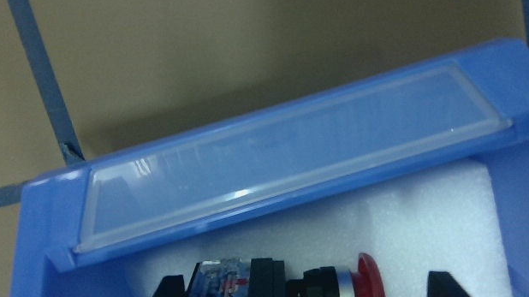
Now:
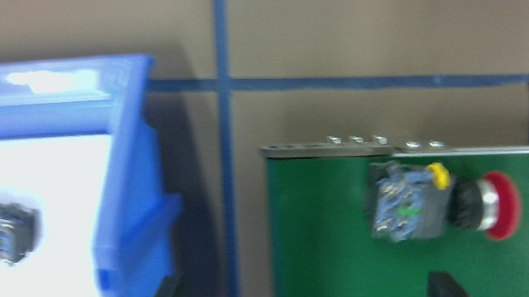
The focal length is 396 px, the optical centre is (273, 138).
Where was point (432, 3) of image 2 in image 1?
out of view
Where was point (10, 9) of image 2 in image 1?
out of view
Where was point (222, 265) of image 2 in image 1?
out of view
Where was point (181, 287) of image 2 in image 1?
on the gripper
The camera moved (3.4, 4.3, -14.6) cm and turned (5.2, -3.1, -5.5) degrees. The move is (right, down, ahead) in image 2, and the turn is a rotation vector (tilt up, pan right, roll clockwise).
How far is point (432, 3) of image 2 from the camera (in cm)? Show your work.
Same point in image 1: out of view, so can't triangulate
Estimated depth ≈ 32.9 cm
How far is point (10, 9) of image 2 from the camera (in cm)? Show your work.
Same point in image 1: out of view, so can't triangulate
Estimated depth ≈ 33.9 cm
